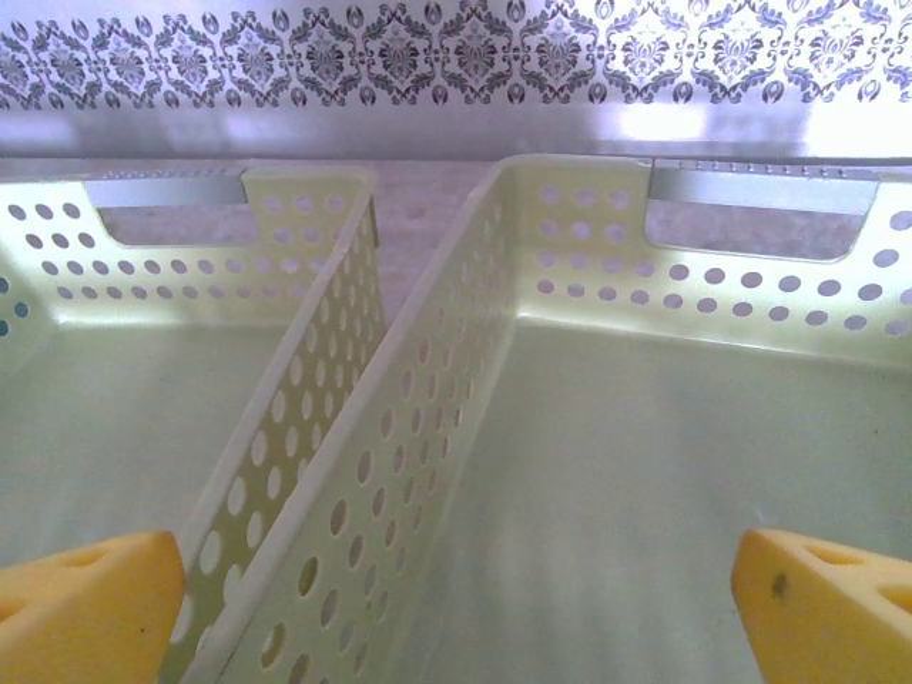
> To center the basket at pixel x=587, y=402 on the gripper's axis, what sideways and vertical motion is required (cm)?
Right by 5.6 centimeters, down by 5.2 centimeters
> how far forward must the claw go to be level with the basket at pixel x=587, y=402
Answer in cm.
13.6 centimeters
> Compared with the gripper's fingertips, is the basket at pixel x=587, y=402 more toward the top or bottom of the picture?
Top
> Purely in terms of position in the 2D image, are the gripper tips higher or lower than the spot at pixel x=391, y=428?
Lower
